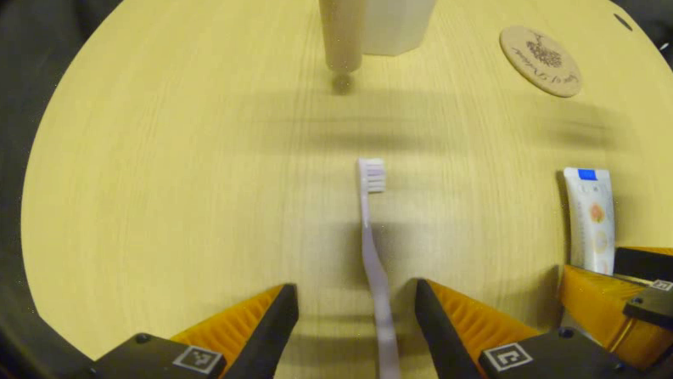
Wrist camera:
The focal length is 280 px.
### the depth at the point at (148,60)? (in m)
0.196 metres

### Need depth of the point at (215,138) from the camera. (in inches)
6.5 inches

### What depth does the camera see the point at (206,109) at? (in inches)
6.8 inches

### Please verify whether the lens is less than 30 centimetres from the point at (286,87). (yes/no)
yes

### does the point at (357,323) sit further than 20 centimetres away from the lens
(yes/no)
no

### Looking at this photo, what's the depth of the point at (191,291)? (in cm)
14.4 centimetres

